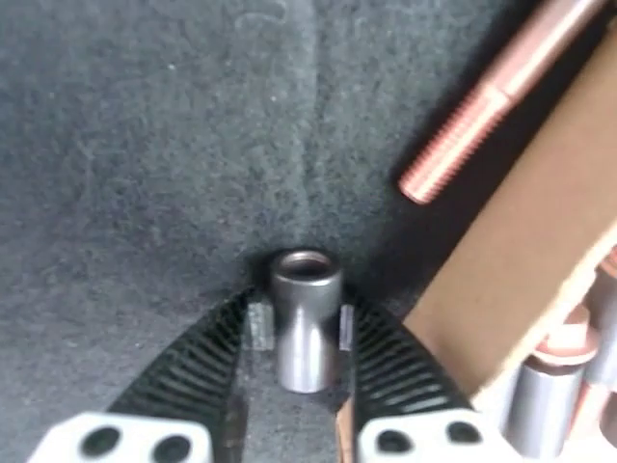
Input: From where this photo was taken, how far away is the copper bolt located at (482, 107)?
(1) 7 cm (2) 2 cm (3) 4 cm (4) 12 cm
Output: 4
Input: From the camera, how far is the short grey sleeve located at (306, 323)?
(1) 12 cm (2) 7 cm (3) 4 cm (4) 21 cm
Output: 1
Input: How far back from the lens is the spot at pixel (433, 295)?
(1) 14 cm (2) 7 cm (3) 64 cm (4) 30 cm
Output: 1
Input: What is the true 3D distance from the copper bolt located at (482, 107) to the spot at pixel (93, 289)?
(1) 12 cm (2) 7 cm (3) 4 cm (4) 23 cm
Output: 1
